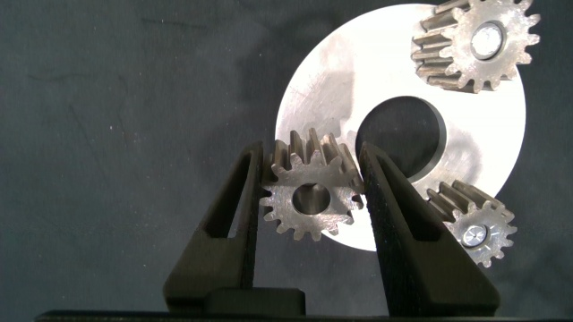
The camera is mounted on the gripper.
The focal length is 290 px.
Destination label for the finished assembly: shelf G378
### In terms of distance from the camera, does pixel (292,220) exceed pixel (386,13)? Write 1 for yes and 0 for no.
0

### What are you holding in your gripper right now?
A silver metal gear

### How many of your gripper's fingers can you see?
I can see two gripper fingers.

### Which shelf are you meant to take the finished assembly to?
The finished assembly should go to shelf G378.

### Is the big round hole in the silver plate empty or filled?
The big hole in the plate looks empty.

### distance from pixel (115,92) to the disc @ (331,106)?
4.6 inches.

